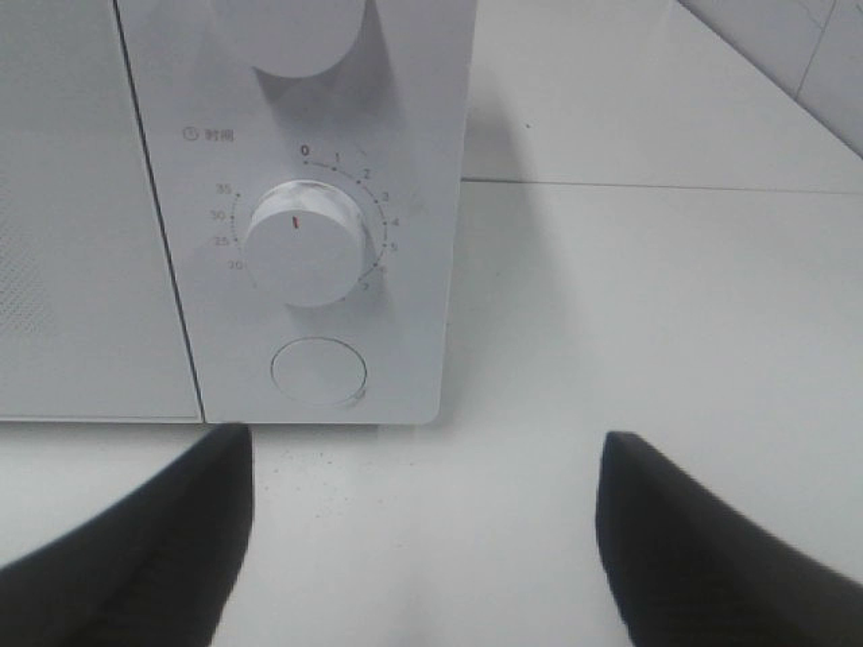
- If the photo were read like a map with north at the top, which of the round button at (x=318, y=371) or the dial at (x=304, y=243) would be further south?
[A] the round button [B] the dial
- [A] the round button
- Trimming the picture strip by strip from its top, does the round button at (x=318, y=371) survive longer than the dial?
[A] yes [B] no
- [A] yes
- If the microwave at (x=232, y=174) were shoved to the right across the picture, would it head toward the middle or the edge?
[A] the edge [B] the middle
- [B] the middle
